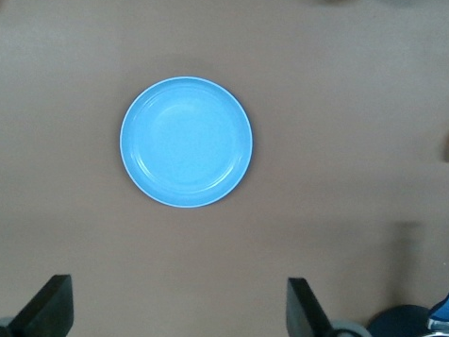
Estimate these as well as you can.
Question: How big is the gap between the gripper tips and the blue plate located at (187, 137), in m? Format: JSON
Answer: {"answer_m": 0.412}

